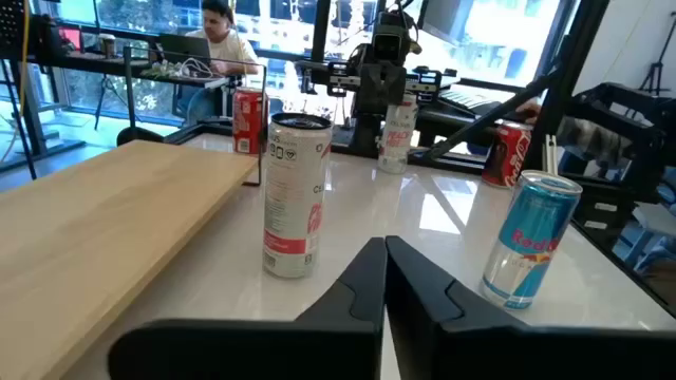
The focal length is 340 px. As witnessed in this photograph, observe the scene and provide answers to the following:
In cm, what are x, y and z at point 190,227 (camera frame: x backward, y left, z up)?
(-32.4, 14.3, -3.2)

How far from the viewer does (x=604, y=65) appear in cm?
231.7

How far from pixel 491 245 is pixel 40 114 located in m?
4.374

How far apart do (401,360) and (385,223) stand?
407 mm

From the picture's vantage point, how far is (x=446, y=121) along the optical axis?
981mm

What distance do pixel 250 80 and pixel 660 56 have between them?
289.9 cm

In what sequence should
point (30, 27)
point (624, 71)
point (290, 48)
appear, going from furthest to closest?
1. point (290, 48)
2. point (624, 71)
3. point (30, 27)

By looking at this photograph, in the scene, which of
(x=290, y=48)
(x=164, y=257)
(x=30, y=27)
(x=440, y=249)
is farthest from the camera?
(x=290, y=48)

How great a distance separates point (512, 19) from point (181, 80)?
2.602 metres

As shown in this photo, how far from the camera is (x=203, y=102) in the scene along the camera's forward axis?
8.271 feet

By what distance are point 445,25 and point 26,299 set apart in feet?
3.822

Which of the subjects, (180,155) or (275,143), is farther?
(180,155)

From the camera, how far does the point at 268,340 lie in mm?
35

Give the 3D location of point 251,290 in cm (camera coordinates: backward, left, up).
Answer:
(-32.6, 8.5, -9.2)

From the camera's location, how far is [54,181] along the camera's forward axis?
37.7 centimetres

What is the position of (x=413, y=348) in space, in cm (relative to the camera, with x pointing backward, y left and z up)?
(-6.9, -1.5, -3.1)

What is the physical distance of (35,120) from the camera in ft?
8.782

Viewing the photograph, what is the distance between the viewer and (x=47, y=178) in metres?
0.381

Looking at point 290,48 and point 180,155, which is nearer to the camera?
point 180,155

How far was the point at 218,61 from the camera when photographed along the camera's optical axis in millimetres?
2440

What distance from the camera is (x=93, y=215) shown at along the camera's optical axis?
324mm

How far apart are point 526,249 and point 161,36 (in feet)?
8.629

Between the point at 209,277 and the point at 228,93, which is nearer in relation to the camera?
the point at 209,277
